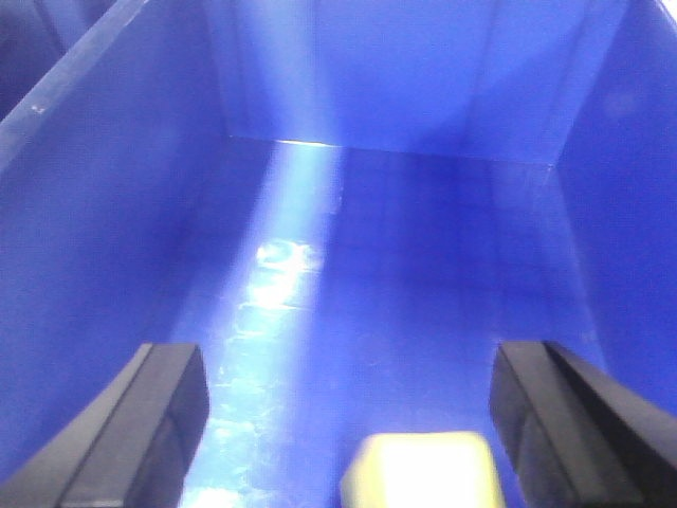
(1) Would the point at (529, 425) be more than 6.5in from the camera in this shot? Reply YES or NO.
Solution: NO.
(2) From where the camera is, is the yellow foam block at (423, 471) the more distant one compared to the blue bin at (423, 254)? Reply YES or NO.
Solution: NO.
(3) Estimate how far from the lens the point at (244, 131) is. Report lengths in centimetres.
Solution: 49.6cm.
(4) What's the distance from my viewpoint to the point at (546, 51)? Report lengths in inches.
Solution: 16.3in.
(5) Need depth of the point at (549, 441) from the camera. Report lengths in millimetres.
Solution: 84mm.
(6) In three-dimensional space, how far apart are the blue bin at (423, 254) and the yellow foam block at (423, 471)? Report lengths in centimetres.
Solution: 20.4cm.
